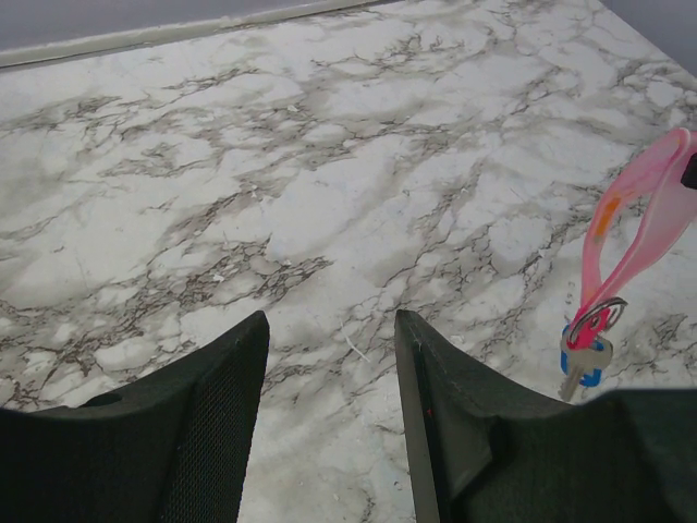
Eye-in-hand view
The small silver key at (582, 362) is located 5.4 in from the end effector's fingertips.
